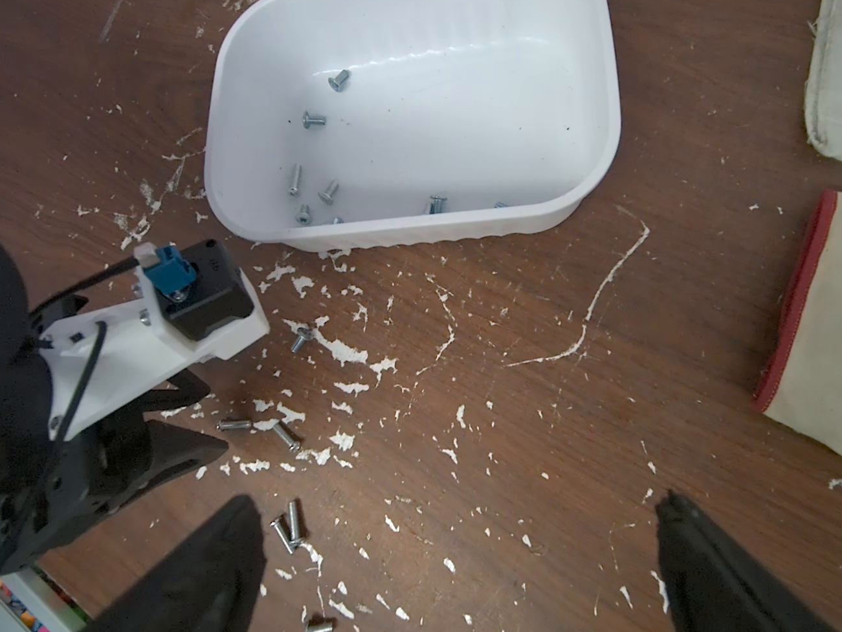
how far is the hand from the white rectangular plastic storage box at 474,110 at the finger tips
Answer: 27.0 centimeters.
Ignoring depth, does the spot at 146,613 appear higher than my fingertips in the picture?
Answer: No.
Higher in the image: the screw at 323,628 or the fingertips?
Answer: The fingertips.
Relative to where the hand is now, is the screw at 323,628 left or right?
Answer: Left.
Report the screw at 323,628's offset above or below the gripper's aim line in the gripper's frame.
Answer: Down: 20.2 centimeters.
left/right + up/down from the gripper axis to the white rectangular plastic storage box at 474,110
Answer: Right: 1.2 centimeters, then up: 4.7 centimeters.
